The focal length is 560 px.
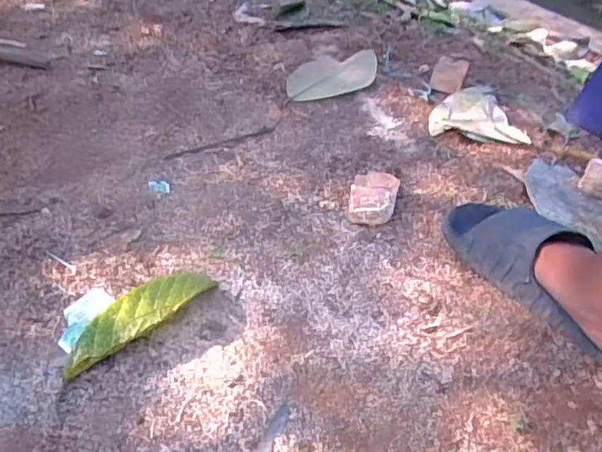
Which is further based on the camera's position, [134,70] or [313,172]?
[134,70]

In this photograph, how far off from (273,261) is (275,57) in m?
0.563

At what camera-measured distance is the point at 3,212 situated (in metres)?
0.704

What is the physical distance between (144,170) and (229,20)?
0.586m

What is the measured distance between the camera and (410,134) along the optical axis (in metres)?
0.940

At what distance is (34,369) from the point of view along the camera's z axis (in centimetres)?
54.2

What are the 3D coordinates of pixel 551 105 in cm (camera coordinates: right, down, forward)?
(49.9, -24.1, 114.8)

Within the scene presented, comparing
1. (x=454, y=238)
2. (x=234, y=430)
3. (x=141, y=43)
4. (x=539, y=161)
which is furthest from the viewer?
(x=141, y=43)

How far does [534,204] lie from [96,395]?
2.104 ft

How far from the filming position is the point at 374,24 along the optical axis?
140.0 centimetres

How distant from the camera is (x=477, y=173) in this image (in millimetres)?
870

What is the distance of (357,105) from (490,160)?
0.821 ft

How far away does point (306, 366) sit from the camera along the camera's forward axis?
0.566 meters

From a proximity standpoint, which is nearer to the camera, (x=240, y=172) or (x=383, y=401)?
(x=383, y=401)

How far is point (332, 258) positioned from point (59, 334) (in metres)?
0.320

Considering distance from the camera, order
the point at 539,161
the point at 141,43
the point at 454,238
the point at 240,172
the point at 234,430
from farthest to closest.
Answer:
the point at 141,43
the point at 539,161
the point at 240,172
the point at 454,238
the point at 234,430

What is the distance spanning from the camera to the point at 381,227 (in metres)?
0.741

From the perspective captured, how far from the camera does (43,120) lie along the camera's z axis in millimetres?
876

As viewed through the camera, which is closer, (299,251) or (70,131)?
(299,251)

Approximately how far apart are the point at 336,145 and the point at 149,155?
0.289 metres

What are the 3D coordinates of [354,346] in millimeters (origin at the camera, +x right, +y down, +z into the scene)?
(55, 126, 592)

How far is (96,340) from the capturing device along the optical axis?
567 millimetres

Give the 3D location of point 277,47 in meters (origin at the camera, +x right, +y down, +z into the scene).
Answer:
(-0.046, -0.357, 1.129)
